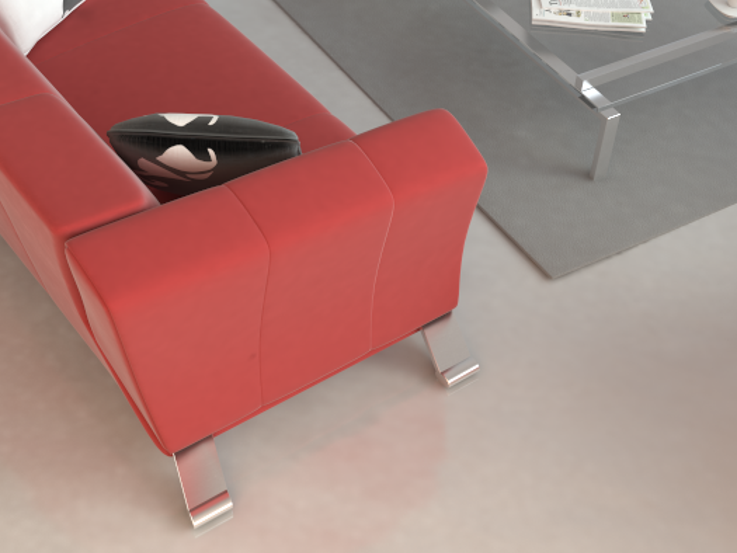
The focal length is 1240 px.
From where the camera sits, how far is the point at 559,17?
145 inches

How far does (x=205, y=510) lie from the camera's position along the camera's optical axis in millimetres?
2717

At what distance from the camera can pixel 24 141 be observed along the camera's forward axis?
248 centimetres

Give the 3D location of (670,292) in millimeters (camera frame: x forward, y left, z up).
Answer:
(3325, -814, -44)

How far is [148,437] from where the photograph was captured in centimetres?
290

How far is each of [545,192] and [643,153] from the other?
38 cm

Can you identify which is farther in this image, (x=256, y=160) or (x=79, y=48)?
(x=79, y=48)

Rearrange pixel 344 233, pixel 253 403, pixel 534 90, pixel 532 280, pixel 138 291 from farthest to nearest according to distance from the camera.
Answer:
pixel 534 90 → pixel 532 280 → pixel 253 403 → pixel 344 233 → pixel 138 291

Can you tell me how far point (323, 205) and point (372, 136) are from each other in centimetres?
23

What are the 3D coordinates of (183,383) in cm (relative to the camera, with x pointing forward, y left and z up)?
(257, 38, -22)

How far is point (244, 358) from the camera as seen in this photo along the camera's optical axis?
265cm

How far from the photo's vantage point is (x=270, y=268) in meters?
2.46

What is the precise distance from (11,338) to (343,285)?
3.03ft

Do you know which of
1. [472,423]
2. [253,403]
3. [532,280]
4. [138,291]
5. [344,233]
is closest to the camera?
[138,291]

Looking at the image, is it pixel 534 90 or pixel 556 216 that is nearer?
pixel 556 216

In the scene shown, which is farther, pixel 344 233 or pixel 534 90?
pixel 534 90

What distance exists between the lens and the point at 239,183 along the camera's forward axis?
247 centimetres

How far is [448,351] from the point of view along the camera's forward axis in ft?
10.0

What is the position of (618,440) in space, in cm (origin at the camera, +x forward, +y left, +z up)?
(295, -60, -39)

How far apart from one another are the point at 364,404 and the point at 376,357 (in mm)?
159

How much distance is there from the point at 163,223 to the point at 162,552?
30.0 inches

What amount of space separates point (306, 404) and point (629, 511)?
2.62ft

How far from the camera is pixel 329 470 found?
2.85m
